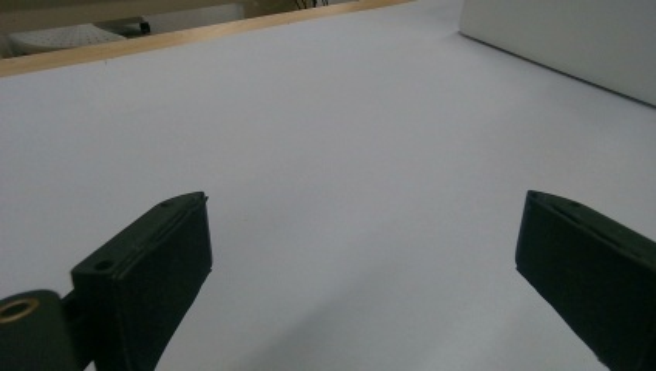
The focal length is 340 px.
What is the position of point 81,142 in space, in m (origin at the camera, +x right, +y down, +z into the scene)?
(-0.165, -0.029, 0.223)

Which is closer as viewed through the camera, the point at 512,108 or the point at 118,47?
the point at 512,108

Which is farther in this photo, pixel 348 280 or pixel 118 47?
pixel 118 47

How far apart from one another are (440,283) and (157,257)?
13.7cm

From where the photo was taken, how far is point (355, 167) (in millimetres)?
226

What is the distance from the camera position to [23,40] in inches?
55.20

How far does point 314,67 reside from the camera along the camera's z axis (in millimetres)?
333

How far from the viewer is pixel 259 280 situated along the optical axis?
159 millimetres

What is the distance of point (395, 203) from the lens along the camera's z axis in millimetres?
203

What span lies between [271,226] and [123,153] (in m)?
0.117

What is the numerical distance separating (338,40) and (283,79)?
11.8 centimetres

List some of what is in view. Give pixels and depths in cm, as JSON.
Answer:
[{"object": "bin", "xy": [573, 37], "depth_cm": 34.2}]

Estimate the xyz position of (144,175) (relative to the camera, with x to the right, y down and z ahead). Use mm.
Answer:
(-113, -6, 205)

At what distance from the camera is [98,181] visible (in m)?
0.198

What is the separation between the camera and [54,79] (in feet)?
0.914

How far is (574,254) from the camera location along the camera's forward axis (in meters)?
0.075

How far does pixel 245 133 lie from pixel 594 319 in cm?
22.0

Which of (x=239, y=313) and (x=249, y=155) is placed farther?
(x=249, y=155)
